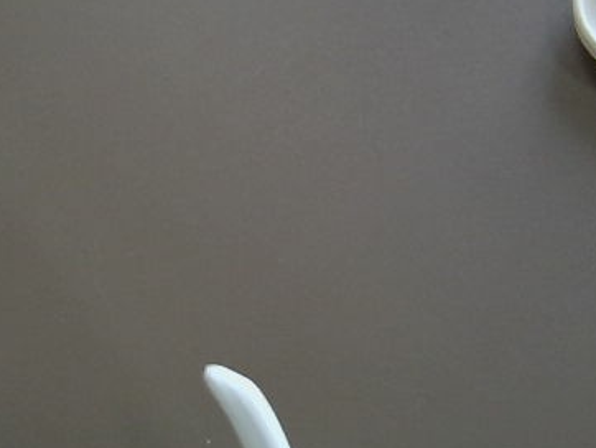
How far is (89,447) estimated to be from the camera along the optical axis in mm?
268

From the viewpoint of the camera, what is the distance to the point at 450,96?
29.4cm

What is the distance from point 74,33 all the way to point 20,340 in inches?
5.52

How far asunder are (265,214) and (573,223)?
10.9cm

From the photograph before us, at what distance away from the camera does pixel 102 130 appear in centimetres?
31.7

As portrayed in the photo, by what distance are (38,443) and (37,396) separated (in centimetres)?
1.8

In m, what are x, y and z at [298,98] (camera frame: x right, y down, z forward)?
(0.000, -0.050, 0.306)

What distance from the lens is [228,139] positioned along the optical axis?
1.000 ft

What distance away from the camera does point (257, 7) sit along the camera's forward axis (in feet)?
1.071

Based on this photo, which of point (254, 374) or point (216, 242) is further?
point (216, 242)

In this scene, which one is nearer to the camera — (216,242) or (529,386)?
(529,386)

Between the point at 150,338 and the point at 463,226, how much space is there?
0.396ft

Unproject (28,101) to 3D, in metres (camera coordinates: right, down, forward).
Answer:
(-0.118, -0.054, 0.330)

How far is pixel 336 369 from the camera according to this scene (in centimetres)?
26.3

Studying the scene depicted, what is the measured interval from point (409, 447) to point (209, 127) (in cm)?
14.6

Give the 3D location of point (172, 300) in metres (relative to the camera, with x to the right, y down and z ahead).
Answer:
(-0.047, 0.029, 0.283)

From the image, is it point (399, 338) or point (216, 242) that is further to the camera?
point (216, 242)

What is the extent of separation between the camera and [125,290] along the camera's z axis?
0.288 meters

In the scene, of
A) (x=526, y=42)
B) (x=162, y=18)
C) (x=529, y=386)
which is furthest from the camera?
(x=162, y=18)

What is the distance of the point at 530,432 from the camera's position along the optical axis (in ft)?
0.803

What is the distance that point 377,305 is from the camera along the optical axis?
0.269 m

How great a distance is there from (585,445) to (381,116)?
13.6 cm

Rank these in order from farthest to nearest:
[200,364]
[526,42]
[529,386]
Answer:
[526,42] → [200,364] → [529,386]
